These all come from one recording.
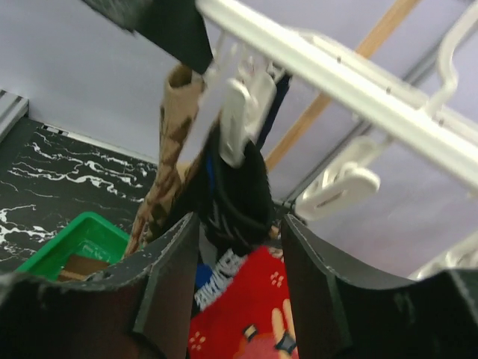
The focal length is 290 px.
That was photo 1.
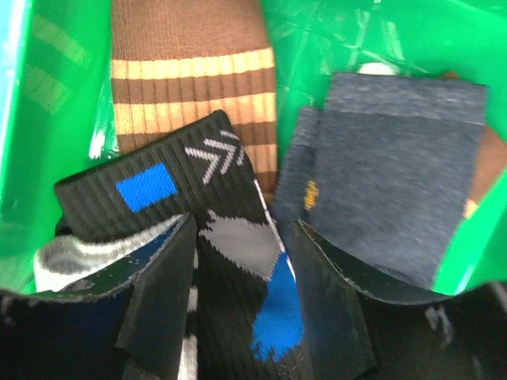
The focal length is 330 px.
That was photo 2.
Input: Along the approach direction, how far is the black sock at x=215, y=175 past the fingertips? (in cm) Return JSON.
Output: {"value_cm": 1.1}
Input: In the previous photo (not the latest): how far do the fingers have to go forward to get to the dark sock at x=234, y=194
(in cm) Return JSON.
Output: {"value_cm": 1.5}
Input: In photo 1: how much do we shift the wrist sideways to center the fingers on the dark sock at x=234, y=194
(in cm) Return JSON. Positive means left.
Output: {"left_cm": 0.2}
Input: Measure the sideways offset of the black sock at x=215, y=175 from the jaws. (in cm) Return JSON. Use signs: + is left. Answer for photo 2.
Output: {"left_cm": 1.0}
